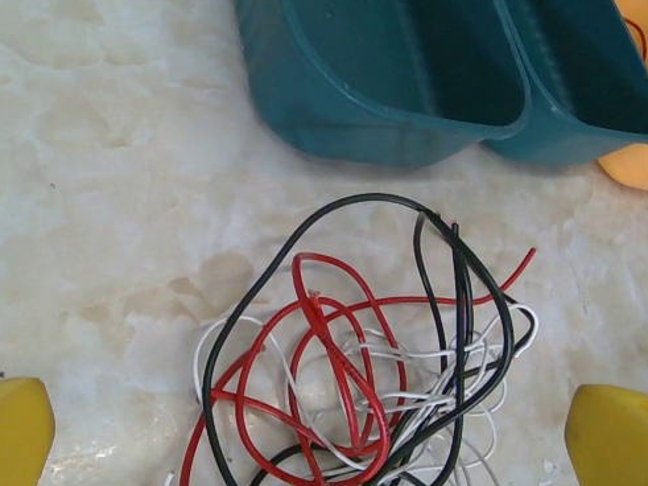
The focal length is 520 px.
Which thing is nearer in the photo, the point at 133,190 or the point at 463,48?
the point at 133,190

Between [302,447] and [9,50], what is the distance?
0.682ft

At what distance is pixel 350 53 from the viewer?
325 mm

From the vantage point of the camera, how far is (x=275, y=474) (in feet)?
0.67

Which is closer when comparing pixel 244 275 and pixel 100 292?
pixel 100 292

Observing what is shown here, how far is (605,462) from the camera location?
8.7cm

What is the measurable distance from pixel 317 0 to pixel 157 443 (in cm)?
27.1

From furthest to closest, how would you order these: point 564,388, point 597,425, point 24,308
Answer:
1. point 564,388
2. point 24,308
3. point 597,425

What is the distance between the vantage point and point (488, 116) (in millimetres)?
307

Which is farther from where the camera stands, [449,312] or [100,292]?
[449,312]

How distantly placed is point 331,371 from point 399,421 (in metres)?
0.04

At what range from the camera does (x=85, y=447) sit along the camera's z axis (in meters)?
0.18

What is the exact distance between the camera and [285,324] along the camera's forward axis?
0.24 meters

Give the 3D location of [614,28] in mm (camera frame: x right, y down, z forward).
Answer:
(237, -175, 420)

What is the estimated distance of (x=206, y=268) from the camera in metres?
0.23

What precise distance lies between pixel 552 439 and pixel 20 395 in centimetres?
29.7

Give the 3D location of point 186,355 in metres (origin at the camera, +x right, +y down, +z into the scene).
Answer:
(-0.055, 0.045, 0.209)

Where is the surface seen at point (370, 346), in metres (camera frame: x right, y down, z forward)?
(0.022, 0.050, 0.253)

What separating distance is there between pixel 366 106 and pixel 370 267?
0.09m

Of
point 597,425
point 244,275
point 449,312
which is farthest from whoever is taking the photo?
point 449,312

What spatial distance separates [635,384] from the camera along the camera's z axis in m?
0.37

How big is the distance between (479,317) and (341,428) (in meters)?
0.12

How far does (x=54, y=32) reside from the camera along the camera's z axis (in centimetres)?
22.5
